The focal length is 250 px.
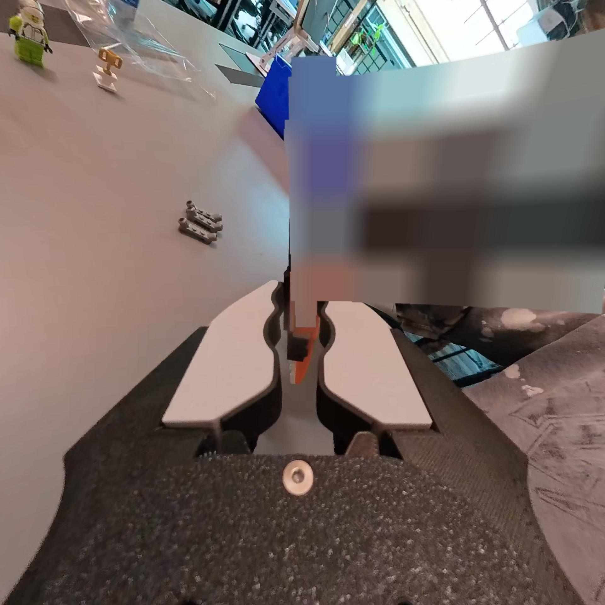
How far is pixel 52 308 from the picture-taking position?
0.144 metres

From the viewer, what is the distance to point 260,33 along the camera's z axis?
12.194ft

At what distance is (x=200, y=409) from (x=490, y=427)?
0.073m

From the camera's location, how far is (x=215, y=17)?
2.931 metres

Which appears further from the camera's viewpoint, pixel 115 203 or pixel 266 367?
pixel 115 203

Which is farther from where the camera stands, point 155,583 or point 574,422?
point 574,422

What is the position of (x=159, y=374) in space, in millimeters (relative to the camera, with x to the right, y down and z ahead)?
(-42, 21, 74)

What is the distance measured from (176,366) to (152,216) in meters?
0.199

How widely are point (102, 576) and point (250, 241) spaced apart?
29.2 cm

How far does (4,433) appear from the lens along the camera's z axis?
111 mm

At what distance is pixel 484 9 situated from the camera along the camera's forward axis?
3.981 meters

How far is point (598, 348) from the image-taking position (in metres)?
0.242

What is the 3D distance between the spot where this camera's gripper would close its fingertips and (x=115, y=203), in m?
0.178

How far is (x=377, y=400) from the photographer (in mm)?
68

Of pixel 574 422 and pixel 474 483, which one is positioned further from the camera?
pixel 574 422

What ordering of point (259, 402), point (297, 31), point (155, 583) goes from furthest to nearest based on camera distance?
point (297, 31) → point (259, 402) → point (155, 583)

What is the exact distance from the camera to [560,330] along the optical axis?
299 millimetres

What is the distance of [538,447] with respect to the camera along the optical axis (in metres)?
0.216

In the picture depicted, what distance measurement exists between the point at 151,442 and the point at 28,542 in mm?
108

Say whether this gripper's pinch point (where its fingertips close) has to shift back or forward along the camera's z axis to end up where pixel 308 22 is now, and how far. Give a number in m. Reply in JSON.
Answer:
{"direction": "forward", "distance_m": 0.615}

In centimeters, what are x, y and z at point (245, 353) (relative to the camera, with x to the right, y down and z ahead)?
(-1.8, 1.7, 8.2)

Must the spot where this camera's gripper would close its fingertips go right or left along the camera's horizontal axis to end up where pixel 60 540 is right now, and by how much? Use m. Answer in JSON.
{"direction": "left", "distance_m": 0.040}

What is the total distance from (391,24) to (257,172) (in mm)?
6466

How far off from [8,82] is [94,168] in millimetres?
81

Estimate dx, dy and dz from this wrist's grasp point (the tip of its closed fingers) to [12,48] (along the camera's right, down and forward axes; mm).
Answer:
(-240, -202, 68)

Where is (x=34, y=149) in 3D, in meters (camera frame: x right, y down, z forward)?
(-0.192, -0.110, 0.182)

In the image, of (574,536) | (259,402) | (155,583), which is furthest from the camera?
(574,536)
